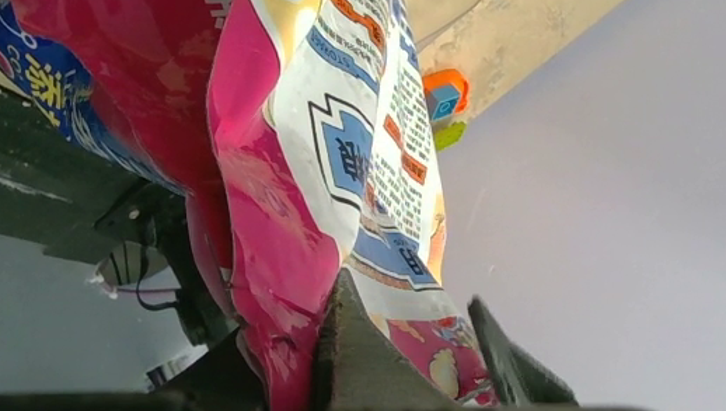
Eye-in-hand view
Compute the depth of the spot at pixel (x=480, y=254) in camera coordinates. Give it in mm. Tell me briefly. The spot at pixel (x=480, y=254) is at a depth of 791mm.
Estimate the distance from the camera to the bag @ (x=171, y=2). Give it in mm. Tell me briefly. The range from the camera to the bag @ (x=171, y=2) is 129mm.
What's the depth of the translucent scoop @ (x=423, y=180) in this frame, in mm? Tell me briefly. This photo doesn't show any translucent scoop.
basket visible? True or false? False.
